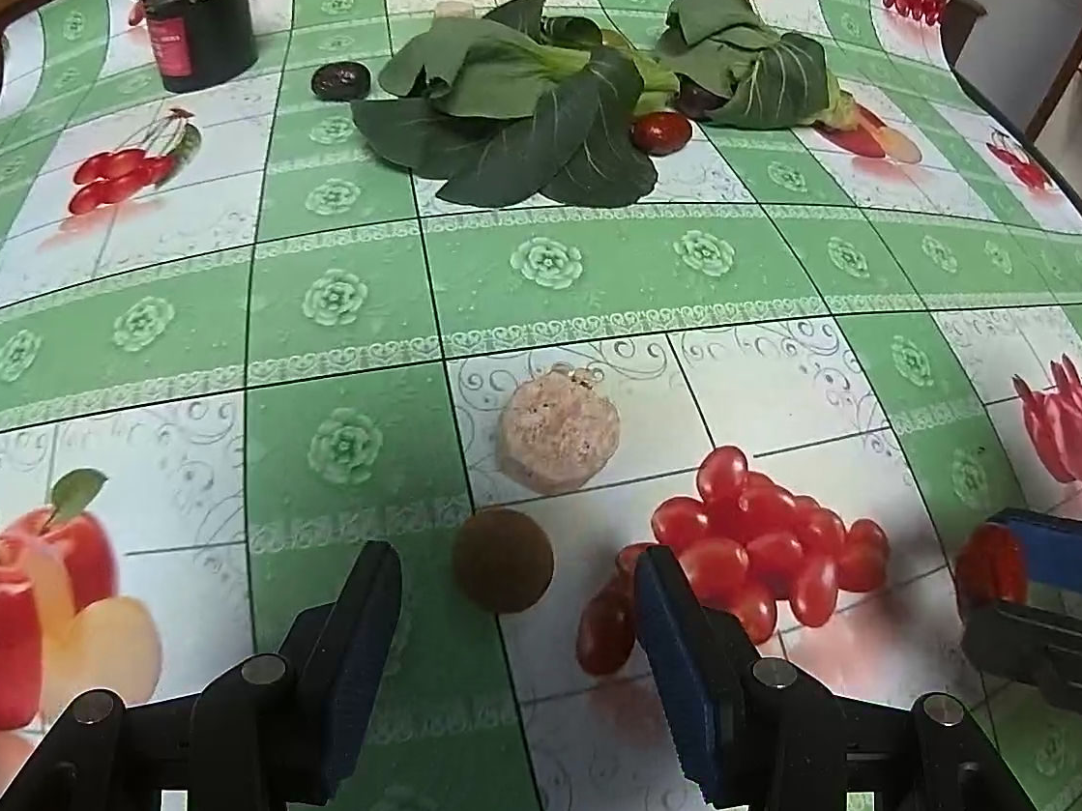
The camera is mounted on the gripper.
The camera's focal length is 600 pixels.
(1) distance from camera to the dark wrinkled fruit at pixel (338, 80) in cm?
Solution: Estimated at 22.7 centimeters.
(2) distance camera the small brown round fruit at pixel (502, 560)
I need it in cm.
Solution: It's roughly 13.5 centimeters from the lens.
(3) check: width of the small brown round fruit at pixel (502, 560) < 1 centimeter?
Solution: No
